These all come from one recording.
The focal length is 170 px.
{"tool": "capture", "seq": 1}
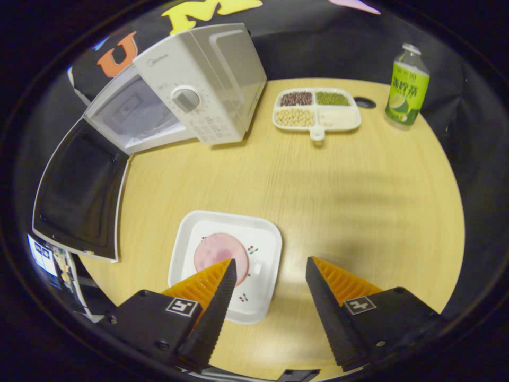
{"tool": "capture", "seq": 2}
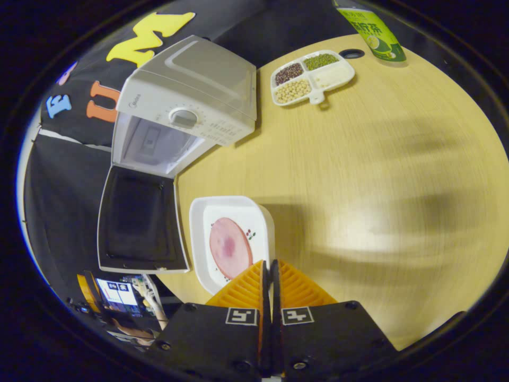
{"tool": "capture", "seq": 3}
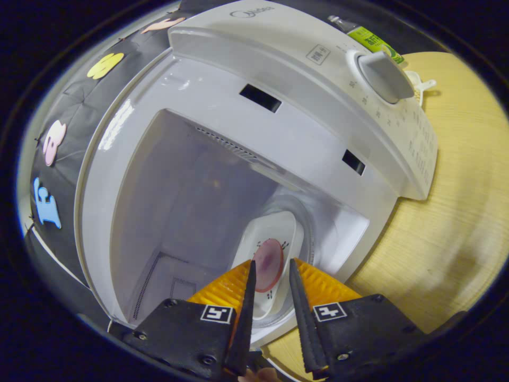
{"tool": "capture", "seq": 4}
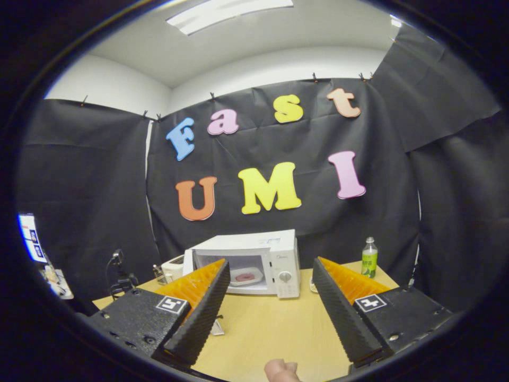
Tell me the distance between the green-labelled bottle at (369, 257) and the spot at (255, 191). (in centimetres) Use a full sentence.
The distance from the green-labelled bottle at (369, 257) to the spot at (255, 191) is 72.0 cm.
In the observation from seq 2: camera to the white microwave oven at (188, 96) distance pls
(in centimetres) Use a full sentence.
The depth of the white microwave oven at (188, 96) is 18.4 cm.
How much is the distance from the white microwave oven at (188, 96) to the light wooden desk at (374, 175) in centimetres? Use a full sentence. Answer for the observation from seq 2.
The light wooden desk at (374, 175) lies at a distance from the white microwave oven at (188, 96) of about 25.7 cm.
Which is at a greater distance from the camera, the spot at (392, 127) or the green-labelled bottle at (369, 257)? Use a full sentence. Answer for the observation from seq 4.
Looking at the spot at (392, 127) and the green-labelled bottle at (369, 257), the one further back is the spot at (392, 127).
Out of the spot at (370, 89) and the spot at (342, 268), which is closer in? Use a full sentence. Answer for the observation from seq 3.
Of the spot at (370, 89) and the spot at (342, 268), the shallower in depth is the spot at (370, 89).
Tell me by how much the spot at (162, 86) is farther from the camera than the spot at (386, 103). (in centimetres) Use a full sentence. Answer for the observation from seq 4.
How much farther the spot at (162, 86) is than the spot at (386, 103) from the camera: 74.1 cm.
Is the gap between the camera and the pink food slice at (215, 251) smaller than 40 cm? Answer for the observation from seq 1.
yes
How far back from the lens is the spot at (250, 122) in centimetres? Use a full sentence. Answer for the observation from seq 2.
The range from the camera to the spot at (250, 122) is 27.0 cm.
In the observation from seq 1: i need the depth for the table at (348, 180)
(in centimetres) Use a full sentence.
The z-distance from the camera to the table at (348, 180) is 20.0 cm.
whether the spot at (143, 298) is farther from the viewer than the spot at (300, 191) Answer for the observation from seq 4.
no
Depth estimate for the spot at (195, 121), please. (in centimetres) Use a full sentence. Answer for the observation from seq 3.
From the lens, the spot at (195, 121) is about 7.7 cm away.
